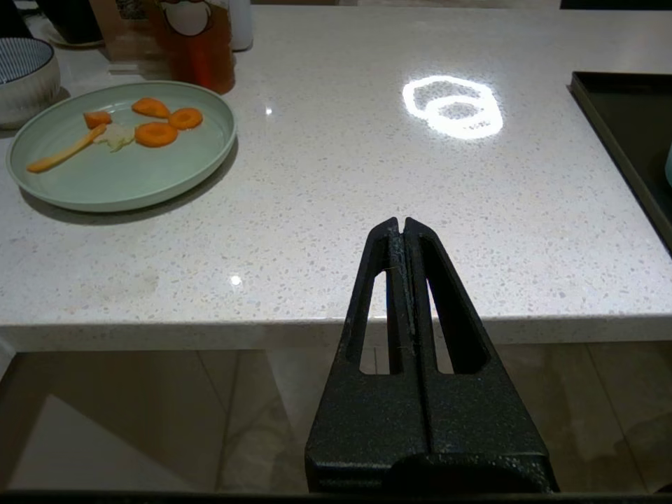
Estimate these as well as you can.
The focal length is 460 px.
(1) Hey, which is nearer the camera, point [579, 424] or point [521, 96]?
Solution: point [521, 96]
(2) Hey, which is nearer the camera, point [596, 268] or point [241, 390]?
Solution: point [596, 268]
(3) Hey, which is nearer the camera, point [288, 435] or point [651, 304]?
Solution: point [651, 304]
